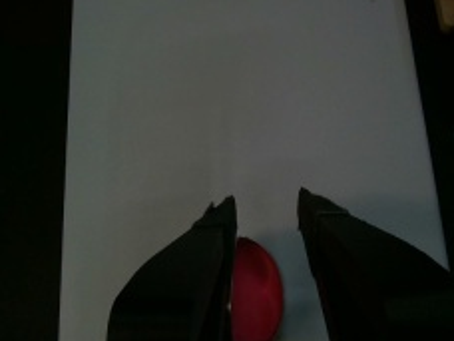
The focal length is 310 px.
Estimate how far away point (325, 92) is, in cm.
23.1
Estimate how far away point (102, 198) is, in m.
0.240
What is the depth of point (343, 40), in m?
0.236
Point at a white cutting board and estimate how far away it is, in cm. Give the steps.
Position in the image: (235, 98)
Endpoints: (66, 173), (433, 173)
Size in pixels = 433 - 66 = 367 px
Physical size ~ 27.5 cm
Depth = focal length * physical size / size in pixels = 310 * 27.5 / 367 = 23.2 cm
